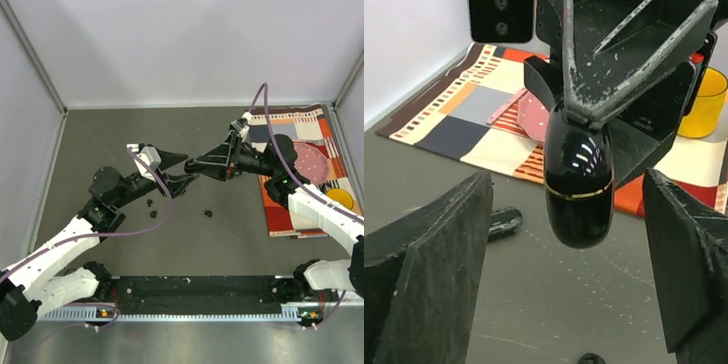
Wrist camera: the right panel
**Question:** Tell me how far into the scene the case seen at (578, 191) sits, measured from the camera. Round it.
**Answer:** 12 cm

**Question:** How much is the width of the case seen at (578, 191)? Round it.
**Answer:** 2 cm

